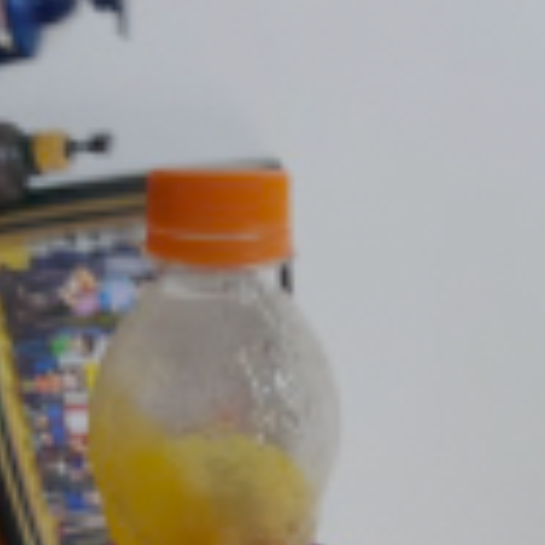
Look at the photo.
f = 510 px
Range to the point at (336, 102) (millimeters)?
536
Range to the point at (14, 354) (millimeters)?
469
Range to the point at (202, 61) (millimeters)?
518
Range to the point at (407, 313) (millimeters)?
570
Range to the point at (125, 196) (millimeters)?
460
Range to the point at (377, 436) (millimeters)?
587
